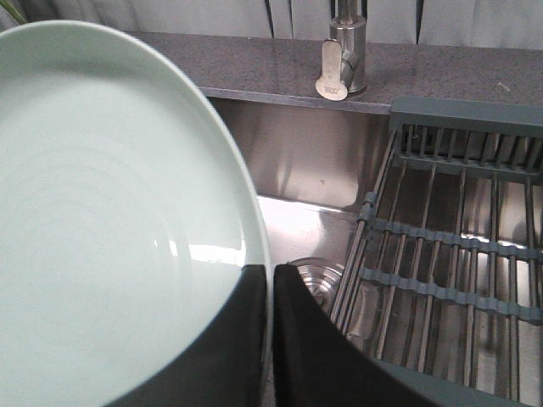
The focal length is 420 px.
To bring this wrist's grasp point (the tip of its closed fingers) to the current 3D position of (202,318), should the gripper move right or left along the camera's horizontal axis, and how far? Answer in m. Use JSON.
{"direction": "left", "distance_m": 0.025}

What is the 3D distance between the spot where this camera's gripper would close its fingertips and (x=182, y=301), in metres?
0.050

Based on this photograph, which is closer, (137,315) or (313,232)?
(137,315)

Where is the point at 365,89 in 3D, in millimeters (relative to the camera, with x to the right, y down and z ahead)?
(127, -140, 571)

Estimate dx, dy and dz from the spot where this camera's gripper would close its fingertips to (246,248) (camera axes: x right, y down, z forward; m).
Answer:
(-0.009, -0.010, 0.032)

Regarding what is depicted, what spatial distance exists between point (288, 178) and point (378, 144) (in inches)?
6.65

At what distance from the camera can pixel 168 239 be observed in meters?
0.161

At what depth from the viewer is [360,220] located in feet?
1.365

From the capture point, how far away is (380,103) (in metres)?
0.545

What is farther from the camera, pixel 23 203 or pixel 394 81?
pixel 394 81

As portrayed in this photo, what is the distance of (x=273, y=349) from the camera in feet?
0.344

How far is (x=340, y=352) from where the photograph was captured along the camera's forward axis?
0.246 ft

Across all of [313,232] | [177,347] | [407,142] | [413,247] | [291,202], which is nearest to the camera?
[177,347]

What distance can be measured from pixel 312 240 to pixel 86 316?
1.696ft

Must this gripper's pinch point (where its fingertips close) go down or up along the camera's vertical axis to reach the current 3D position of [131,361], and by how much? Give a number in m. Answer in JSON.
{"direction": "down", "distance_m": 0.033}

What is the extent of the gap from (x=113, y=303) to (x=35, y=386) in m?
0.042

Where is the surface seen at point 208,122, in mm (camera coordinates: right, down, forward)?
(-23, -26, 152)

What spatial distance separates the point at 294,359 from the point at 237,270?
0.082 meters

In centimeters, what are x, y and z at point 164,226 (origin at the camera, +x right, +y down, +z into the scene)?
(-4.1, 1.3, 16.2)

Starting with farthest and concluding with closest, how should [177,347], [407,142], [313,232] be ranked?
[313,232], [407,142], [177,347]

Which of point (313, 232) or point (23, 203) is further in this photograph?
point (313, 232)

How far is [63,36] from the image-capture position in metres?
0.157

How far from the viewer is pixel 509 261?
42.4 centimetres

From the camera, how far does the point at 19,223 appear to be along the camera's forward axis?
0.173 m

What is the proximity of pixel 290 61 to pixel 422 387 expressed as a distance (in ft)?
1.696

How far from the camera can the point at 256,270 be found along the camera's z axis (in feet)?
0.363

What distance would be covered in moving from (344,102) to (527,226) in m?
0.260
